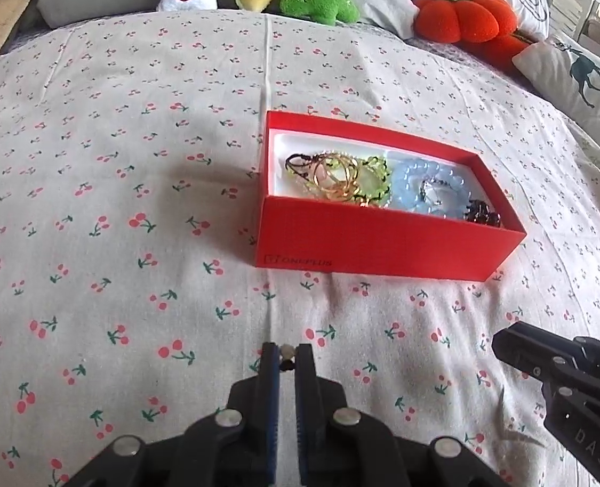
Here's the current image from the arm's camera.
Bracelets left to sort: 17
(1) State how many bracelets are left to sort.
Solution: 17 bracelets
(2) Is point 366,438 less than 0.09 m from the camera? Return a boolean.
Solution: true
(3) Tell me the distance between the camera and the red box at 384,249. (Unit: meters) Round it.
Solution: 0.19 m
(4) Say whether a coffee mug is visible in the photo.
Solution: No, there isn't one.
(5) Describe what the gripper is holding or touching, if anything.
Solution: A small tan and dark bit shows between the gripper's fingertips, but it's unclear whether it is being held.
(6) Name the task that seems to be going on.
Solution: Sorting bracelets, it seems
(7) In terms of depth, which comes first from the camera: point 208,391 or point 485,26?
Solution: point 208,391
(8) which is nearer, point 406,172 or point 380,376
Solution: point 380,376
